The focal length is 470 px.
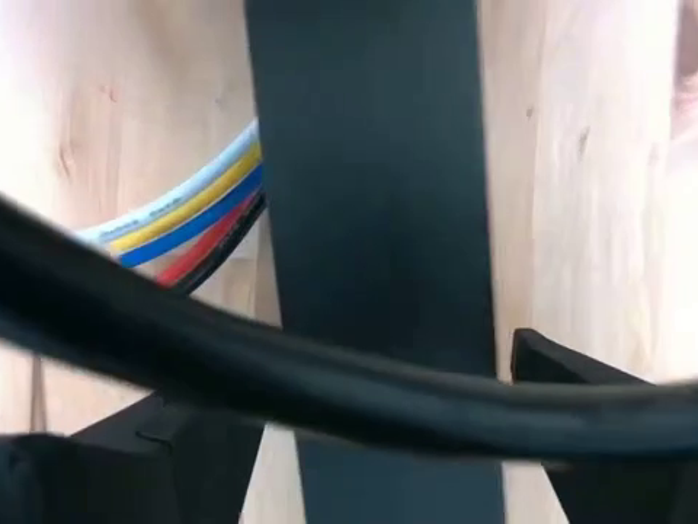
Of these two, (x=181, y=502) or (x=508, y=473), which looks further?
(x=508, y=473)

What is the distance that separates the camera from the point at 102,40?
148mm

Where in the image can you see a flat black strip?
(372, 175)

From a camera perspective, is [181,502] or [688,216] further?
[688,216]

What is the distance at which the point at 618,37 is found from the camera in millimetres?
155

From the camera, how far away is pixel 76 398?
150mm

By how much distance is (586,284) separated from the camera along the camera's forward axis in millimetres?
154

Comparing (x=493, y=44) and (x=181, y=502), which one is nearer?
(x=181, y=502)

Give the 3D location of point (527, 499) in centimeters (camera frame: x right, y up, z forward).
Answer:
(5.8, -7.8, 15.3)

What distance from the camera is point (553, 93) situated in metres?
0.154

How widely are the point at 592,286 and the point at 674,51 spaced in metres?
0.083

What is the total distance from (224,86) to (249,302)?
69 millimetres

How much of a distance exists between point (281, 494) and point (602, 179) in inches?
5.78

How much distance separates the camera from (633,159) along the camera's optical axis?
155 mm

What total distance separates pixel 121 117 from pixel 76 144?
0.66 inches

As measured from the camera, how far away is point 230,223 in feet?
0.487

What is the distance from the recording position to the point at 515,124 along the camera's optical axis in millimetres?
153

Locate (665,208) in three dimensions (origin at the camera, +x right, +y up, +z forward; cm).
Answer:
(10.5, 1.8, 15.5)
